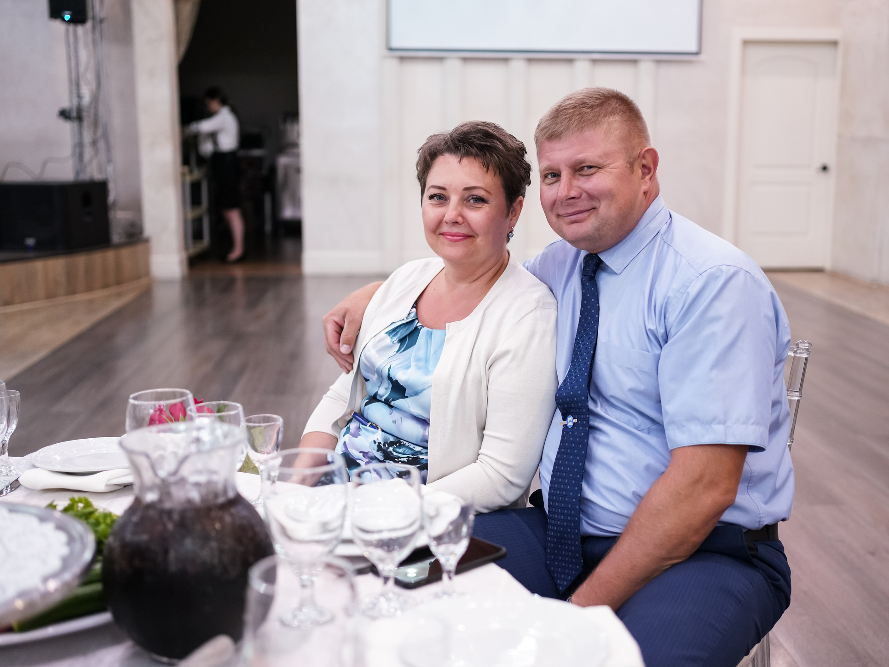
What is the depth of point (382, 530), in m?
1.212
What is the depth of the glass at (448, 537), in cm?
127.3
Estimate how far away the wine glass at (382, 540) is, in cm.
125.1
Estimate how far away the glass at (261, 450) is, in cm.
159.8
